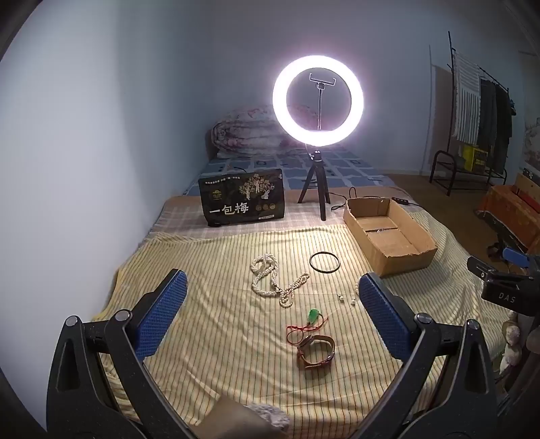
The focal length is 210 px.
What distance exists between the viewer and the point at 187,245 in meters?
0.511

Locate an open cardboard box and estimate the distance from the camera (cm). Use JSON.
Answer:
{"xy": [388, 236], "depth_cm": 50.2}

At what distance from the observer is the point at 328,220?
23.96 inches

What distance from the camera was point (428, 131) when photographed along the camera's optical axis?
1674 mm

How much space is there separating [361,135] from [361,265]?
170.8cm

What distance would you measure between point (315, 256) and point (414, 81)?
219.2cm

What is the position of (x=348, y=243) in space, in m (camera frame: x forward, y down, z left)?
(0.499, 0.077, -0.198)

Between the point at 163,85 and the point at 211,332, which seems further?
the point at 163,85

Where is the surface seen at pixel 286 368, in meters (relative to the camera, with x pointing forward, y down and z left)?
(0.250, 0.236, -0.023)

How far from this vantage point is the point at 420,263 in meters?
0.372

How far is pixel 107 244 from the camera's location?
0.375 meters

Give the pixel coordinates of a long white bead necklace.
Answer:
(270, 280)

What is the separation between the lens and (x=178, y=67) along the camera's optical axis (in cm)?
72.2

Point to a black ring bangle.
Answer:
(324, 261)

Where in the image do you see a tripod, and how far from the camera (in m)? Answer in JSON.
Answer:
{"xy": [318, 168], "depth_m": 0.594}

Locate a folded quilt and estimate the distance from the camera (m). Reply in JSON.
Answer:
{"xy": [242, 135], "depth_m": 1.240}

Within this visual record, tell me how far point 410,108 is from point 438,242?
186.2 centimetres

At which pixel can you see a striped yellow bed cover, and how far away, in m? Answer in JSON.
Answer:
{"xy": [209, 324], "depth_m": 0.318}

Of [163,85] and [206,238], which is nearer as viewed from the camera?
[206,238]

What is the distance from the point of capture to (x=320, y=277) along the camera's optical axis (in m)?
0.410

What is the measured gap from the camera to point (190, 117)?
962 mm

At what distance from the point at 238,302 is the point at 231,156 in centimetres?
108.7
